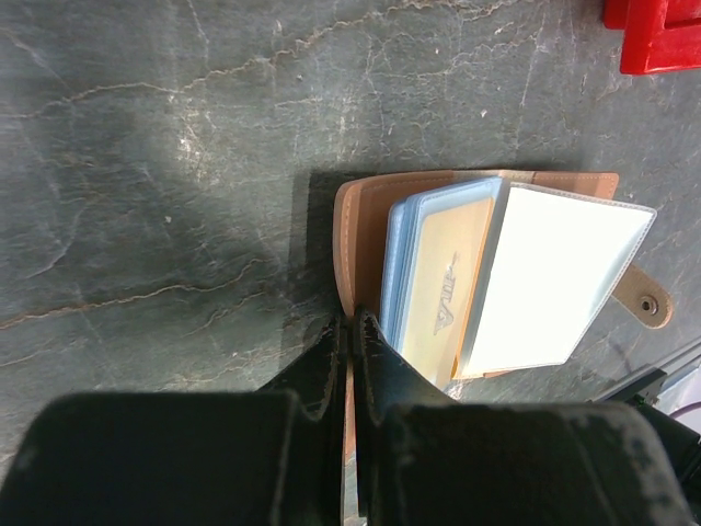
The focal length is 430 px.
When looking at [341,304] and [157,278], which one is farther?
[341,304]

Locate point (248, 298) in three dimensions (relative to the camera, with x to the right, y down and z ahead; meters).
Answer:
(-0.033, 0.011, 0.131)

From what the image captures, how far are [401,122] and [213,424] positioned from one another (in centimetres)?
12.4

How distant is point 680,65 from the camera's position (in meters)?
0.152

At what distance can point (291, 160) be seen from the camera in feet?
0.400

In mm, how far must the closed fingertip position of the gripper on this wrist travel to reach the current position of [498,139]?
93

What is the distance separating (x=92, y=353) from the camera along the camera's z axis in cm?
11.0

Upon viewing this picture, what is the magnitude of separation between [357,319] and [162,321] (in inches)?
2.20

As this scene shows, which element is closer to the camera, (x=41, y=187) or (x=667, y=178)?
(x=41, y=187)

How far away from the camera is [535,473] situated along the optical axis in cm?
3.0

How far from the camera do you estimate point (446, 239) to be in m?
0.152

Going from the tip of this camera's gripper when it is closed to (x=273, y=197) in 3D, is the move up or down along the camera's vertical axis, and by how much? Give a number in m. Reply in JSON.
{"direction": "up", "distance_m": 0.039}

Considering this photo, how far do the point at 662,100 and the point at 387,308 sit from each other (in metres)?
0.216

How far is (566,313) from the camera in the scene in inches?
7.72

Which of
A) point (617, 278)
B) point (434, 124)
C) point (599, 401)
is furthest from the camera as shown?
point (599, 401)

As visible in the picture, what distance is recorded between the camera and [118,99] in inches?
3.64

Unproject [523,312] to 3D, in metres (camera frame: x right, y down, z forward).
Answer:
(0.074, 0.022, 0.192)

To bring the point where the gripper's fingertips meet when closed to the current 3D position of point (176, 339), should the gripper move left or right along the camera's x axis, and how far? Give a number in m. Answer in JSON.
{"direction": "left", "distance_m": 0.050}

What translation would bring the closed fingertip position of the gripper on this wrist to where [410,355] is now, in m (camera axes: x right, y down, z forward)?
(0.022, 0.015, 0.015)

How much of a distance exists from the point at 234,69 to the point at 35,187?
51 millimetres

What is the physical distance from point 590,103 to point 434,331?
0.132m

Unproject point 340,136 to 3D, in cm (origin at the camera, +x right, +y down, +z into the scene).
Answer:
(-0.5, -3.8, 12.8)

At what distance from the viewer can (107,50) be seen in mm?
88

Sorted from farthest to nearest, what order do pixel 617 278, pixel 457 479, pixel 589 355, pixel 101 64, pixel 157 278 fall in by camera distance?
pixel 589 355 → pixel 617 278 → pixel 157 278 → pixel 101 64 → pixel 457 479

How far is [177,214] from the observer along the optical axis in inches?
4.31

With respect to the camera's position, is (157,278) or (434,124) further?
(434,124)

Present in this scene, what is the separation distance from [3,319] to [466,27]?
153 mm
